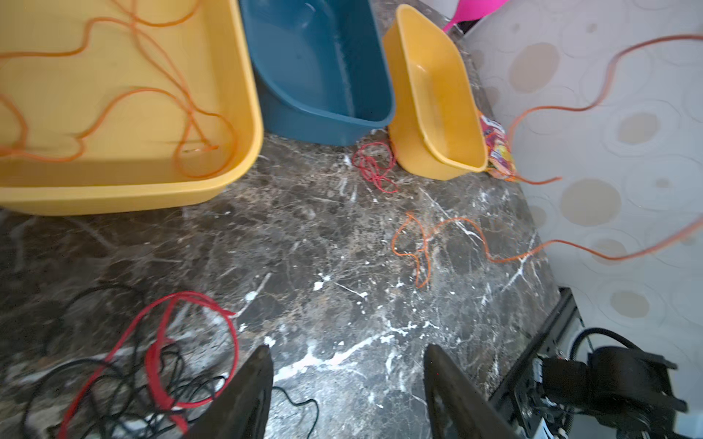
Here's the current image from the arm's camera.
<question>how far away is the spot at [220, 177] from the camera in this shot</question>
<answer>I'd say 0.155 metres.</answer>
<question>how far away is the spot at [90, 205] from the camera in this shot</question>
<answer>I'd say 0.140 metres.</answer>
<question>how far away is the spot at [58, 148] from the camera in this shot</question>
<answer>I'd say 0.162 metres.</answer>
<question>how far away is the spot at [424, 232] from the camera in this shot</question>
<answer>I'd say 0.358 metres.</answer>
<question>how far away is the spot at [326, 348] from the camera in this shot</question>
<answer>I'd say 0.234 metres.</answer>
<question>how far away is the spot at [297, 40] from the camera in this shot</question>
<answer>I'd say 0.310 metres.</answer>
